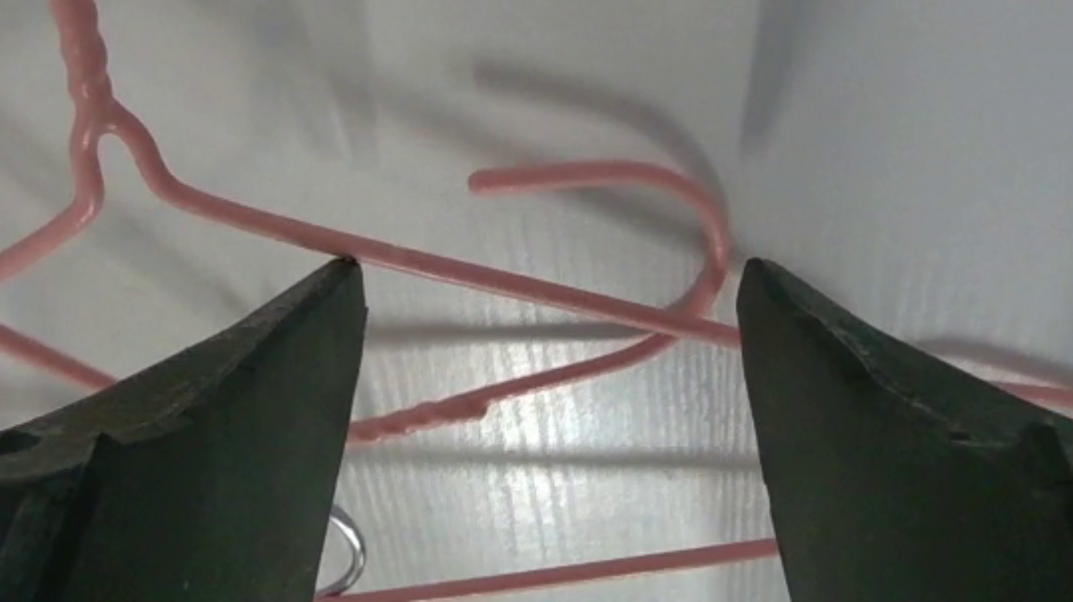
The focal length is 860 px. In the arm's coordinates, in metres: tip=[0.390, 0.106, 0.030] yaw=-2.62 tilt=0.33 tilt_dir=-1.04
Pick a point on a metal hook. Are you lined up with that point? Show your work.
Metal hook: at (344, 585)
Going straight down, the gripper lands at: (550, 216)
Offset right in the picture: about -0.056 m
Offset up in the picture: about -0.121 m
Picture right, in the arm's axes = (cos(yaw), sin(yaw)) = (cos(-2.62), sin(-2.62)) = (-0.867, -0.498)
Picture up, in the arm's axes = (-sin(yaw), cos(yaw)) = (0.498, -0.867)
Move = offset right * picture right + offset up * picture up = -0.056 * (-0.867, -0.498) + (-0.121) * (0.498, -0.867) = (-0.012, 0.133) m
Target = tip + move = (0.390, 0.106) + (-0.012, 0.133) = (0.378, 0.239) m
Length of the move = sqrt((-0.012)^2 + 0.133^2) = 0.134 m
Lined up (within 0.02 m)? 0.134 >= 0.02, so no
